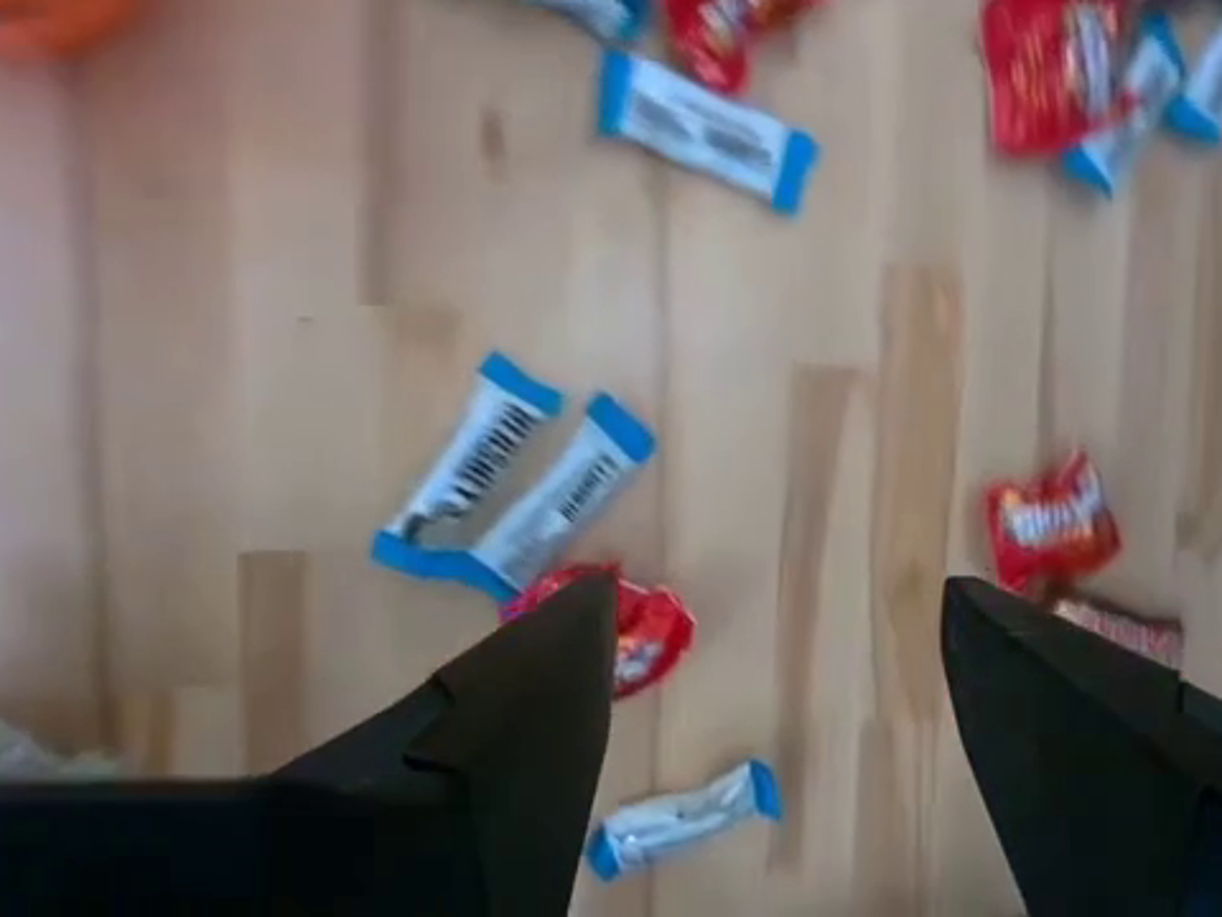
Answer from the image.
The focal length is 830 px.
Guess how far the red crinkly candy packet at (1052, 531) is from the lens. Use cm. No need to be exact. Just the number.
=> 38
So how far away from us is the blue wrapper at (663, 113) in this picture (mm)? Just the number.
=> 325
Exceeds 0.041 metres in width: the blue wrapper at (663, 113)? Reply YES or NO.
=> NO
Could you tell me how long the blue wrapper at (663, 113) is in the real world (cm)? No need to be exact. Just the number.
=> 9
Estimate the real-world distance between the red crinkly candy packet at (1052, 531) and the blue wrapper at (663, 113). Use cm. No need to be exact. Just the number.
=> 25
